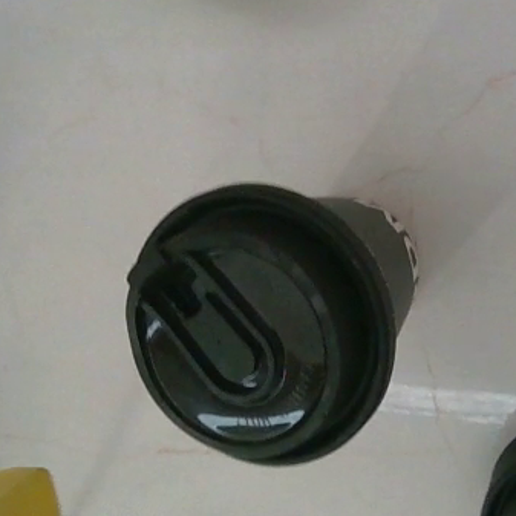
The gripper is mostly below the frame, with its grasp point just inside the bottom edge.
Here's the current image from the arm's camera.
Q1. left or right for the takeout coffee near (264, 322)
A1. Left

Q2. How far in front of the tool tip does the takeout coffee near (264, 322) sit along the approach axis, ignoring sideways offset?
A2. Around 3.0 inches

